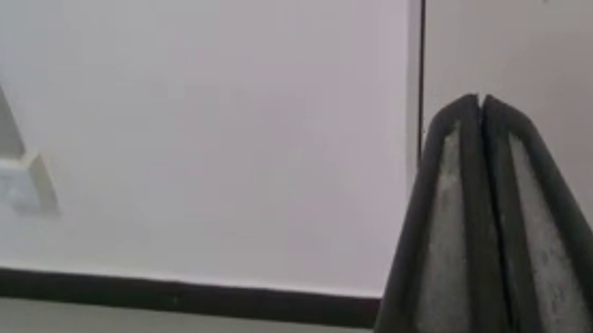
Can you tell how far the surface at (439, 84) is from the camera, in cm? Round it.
55 centimetres
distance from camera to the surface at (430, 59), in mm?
536 millimetres
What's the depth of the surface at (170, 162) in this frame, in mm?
1082 millimetres
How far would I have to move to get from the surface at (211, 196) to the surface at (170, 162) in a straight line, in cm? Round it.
8 centimetres
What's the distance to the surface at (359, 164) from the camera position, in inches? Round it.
40 inches
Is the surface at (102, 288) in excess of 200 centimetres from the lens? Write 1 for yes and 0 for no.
0
